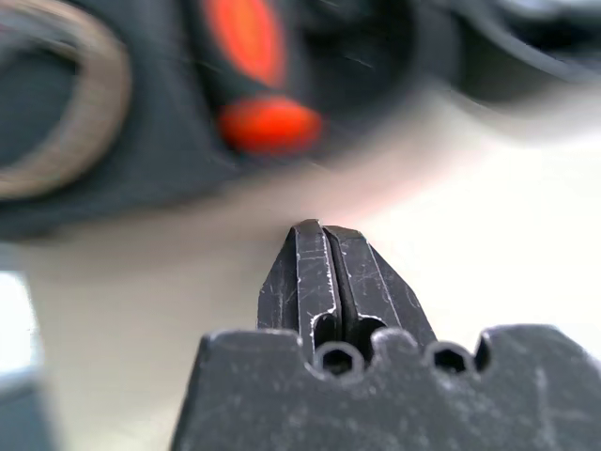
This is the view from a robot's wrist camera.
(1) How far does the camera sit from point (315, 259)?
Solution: Approximately 7.4 cm.
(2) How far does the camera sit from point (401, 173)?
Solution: Approximately 10.9 cm.
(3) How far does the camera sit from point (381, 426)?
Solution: Approximately 4.2 cm.
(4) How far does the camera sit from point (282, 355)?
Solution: Approximately 5.1 cm.
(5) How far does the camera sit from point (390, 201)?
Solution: Approximately 10.8 cm.
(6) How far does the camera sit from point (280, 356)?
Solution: Approximately 5.1 cm.
